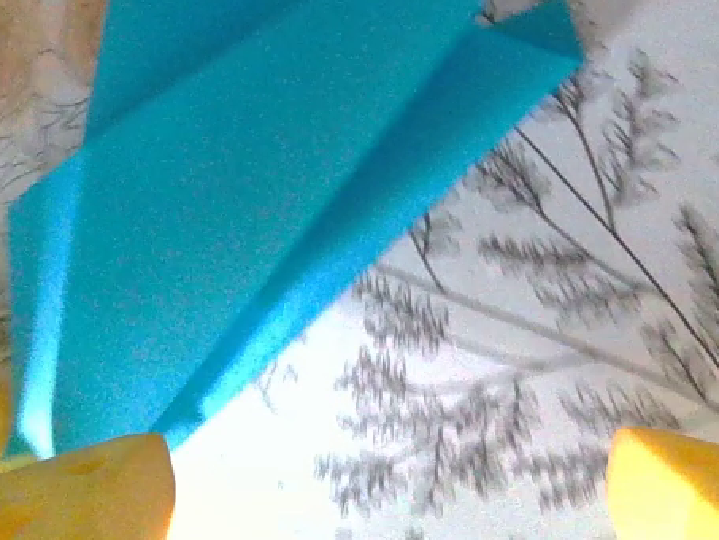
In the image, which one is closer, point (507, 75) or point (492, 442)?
point (507, 75)

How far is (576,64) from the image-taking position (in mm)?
89

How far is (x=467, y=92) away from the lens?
0.095 meters

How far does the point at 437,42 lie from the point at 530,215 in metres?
0.031

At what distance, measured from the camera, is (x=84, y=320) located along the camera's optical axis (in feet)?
0.430

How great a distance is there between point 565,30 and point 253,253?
0.065 meters

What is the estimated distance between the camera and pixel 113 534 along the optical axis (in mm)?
79

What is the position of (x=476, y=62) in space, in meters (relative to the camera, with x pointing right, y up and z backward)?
(0.018, 0.032, -0.093)

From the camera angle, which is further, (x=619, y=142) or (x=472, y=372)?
(x=472, y=372)

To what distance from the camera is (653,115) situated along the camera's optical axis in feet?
0.287

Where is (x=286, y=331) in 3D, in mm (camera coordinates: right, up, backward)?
(-14, -12, -121)

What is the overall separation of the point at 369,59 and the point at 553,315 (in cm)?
5.2

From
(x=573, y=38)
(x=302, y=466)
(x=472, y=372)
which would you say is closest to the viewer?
(x=573, y=38)

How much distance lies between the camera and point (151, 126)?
116 mm

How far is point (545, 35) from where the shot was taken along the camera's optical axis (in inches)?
3.52

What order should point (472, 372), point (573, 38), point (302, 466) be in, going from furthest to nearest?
point (302, 466) > point (472, 372) > point (573, 38)

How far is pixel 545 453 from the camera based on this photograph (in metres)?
0.110

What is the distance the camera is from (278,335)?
0.398 ft

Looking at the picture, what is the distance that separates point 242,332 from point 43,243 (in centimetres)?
5.0

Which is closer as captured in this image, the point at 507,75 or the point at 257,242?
the point at 507,75

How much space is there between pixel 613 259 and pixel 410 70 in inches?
1.72

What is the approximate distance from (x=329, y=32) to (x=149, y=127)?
0.134 feet

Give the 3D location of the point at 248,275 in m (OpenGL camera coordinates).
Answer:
(-0.020, -0.001, -0.116)
